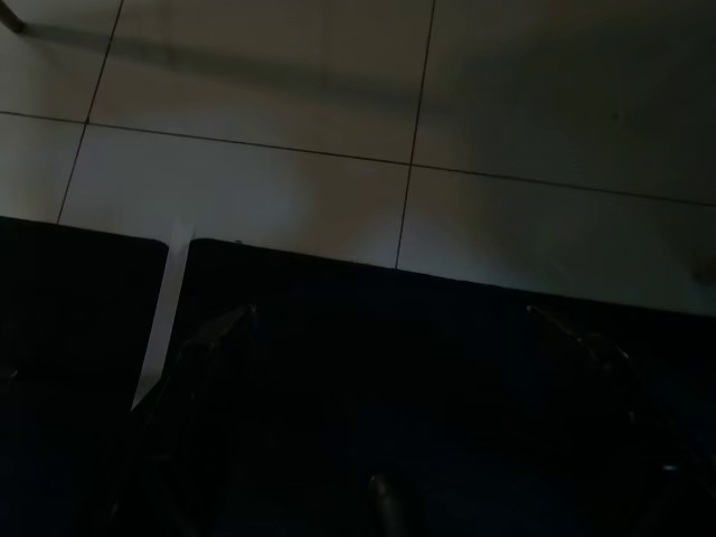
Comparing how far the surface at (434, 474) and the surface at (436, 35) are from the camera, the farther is the surface at (436, 35).
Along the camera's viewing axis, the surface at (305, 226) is 66.6 cm out.
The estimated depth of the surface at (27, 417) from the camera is 62.0 cm.
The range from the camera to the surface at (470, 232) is 66.1 cm.
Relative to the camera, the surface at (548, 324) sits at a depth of 10.1 cm.
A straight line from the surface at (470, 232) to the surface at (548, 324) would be 57.7 cm long.
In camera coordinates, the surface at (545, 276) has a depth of 64.3 cm.
